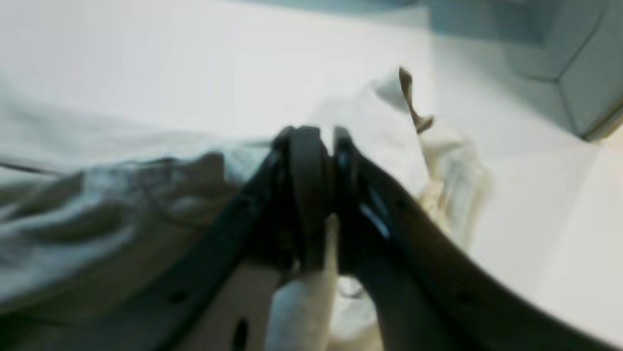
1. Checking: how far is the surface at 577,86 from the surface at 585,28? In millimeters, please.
68
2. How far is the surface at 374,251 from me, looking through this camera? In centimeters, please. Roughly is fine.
8
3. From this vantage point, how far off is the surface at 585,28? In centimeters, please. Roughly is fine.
40
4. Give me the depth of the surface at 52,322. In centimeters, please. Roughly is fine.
23
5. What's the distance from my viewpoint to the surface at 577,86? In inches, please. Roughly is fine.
16
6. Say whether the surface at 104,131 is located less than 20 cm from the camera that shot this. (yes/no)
No
